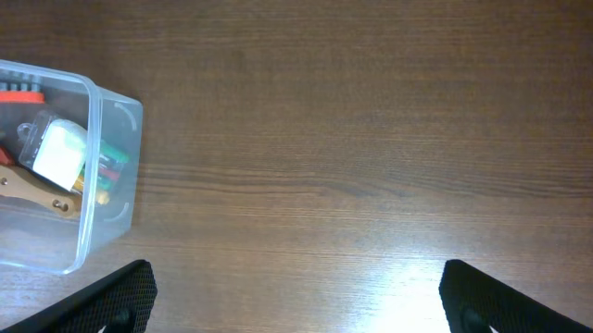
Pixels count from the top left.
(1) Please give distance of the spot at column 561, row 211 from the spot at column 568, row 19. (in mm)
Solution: 214 mm
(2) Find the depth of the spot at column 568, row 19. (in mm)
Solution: 328 mm
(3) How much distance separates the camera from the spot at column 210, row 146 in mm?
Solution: 360 mm
